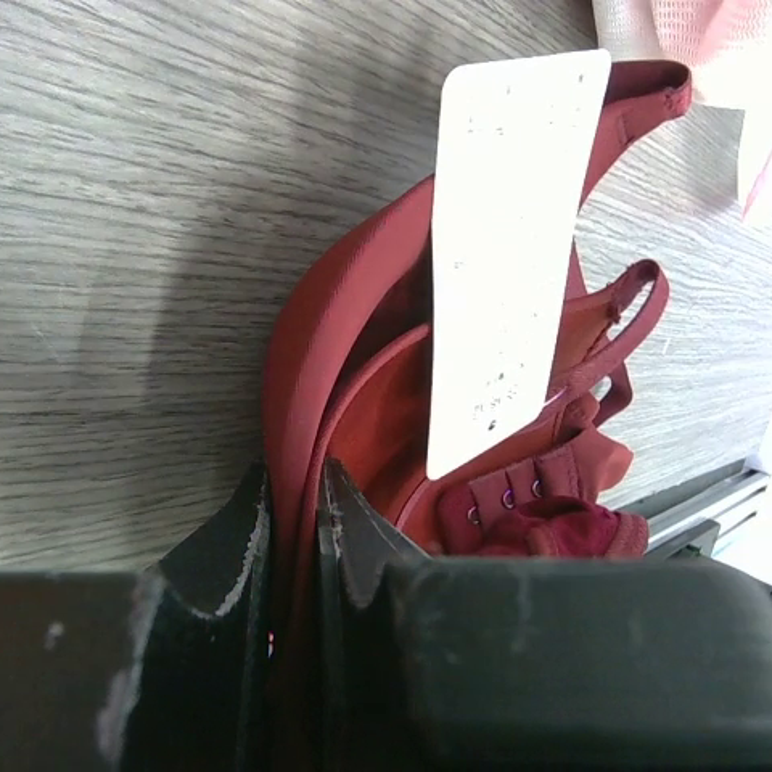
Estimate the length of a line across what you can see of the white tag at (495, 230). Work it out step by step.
Actual span: about 9.0 cm
Edge pixels: (448, 473), (530, 58)
Apparent span = sqrt((530 - 448)^2 + (473 - 58)^2) = 423 px
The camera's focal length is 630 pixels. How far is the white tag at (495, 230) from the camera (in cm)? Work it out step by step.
Depth = focal length * actual span / apparent span = 630 * 9.0 / 423 = 13.4 cm
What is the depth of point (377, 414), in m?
0.15
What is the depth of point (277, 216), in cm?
14.1
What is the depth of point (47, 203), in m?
0.11
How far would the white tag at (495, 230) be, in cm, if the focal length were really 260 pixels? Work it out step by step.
Depth = focal length * actual span / apparent span = 260 * 9.0 / 423 = 5.5 cm
